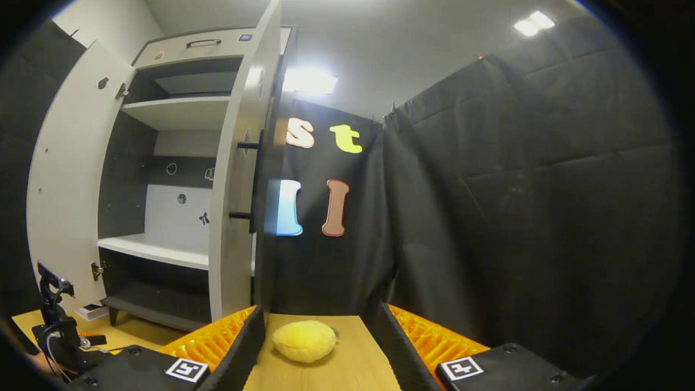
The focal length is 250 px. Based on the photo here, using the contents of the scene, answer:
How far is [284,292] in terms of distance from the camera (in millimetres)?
947

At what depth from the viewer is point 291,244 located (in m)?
0.986

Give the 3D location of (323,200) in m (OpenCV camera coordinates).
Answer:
(-0.111, 0.028, 1.103)

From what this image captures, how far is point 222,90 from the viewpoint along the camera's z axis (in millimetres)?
699

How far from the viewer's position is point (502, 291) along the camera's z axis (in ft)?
2.044

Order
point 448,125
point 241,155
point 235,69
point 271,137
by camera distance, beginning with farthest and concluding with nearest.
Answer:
point 448,125 > point 235,69 > point 271,137 > point 241,155

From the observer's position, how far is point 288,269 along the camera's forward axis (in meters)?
0.969

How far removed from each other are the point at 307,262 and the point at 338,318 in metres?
0.319

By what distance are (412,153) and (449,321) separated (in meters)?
0.912

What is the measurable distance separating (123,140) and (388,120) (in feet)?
4.465

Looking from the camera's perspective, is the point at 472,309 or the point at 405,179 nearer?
the point at 472,309

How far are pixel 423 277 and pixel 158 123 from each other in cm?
126.0

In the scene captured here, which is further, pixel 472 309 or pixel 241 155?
pixel 472 309

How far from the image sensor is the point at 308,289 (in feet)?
3.304

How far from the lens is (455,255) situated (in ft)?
2.800

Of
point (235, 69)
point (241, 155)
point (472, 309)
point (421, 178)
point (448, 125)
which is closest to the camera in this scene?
point (241, 155)

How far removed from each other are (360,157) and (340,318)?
93.0 cm

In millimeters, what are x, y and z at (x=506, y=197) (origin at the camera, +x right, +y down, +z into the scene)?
(543, 0, 674)

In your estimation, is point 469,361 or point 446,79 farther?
point 446,79

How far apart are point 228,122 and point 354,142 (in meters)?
1.116

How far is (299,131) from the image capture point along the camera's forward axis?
1.128 metres

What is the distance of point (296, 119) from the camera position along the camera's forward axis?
1.156 metres

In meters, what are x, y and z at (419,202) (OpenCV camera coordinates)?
(0.338, 0.033, 1.081)
